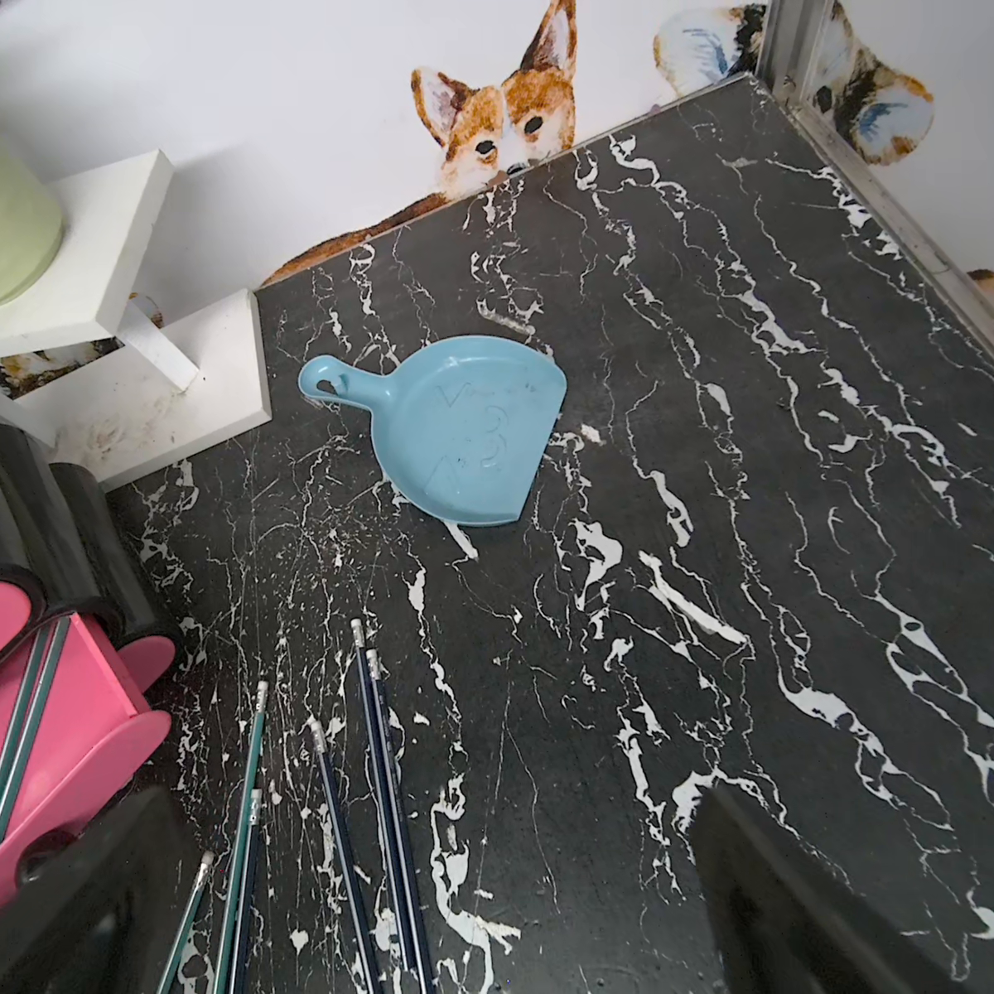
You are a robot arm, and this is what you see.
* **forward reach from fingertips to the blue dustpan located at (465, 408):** 355 mm
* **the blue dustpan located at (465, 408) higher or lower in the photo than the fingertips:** higher
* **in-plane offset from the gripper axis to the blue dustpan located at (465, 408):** right by 21 mm, down by 43 mm
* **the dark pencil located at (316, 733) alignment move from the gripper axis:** left by 79 mm, down by 201 mm
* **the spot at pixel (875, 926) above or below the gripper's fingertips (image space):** below
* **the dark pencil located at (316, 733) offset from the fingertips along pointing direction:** 201 mm
